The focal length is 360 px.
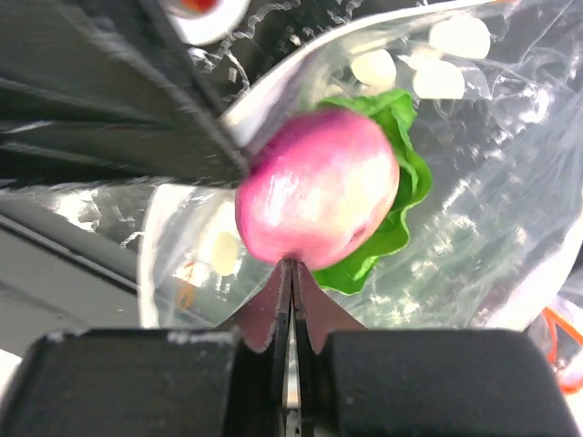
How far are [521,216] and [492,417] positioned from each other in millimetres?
438

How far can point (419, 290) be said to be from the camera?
0.41 m

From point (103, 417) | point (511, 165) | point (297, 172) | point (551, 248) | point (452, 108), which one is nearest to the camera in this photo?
point (103, 417)

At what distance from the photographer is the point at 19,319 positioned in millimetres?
357

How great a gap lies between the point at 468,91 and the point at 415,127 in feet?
0.21

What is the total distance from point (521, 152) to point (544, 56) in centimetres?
9.4

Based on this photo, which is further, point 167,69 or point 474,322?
point 474,322

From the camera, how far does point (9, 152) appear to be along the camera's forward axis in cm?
9.1

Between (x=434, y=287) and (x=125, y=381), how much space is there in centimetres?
41.9

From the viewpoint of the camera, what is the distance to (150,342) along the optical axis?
0.03 meters

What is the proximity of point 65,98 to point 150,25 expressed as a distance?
0.091 feet

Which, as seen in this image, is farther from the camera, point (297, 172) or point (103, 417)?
point (297, 172)

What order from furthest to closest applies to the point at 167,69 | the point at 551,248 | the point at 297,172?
the point at 551,248, the point at 297,172, the point at 167,69

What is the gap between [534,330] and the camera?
1.383ft

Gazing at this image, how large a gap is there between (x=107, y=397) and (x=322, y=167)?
0.367ft

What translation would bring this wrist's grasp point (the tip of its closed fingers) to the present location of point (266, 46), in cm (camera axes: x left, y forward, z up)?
(2.4, 17.2, 17.8)

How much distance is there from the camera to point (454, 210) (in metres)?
0.38

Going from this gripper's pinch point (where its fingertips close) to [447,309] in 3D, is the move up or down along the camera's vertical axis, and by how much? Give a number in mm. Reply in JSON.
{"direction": "down", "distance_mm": 83}

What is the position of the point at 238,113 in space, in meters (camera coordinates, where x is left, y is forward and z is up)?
(0.017, 0.109, 0.033)

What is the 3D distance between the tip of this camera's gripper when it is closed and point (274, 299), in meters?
0.05

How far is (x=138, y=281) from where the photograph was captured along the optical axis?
0.37 meters

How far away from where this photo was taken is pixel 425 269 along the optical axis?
399 mm

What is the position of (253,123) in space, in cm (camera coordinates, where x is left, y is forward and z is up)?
(1.3, 11.5, 3.2)

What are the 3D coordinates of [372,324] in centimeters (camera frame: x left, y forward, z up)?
(-8.9, 41.0, -11.8)

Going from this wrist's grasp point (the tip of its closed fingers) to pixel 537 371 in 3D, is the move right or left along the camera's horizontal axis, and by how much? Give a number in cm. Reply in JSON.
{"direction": "right", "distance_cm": 2.3}

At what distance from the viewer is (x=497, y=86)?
1.162 ft

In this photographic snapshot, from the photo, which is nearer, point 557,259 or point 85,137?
point 85,137
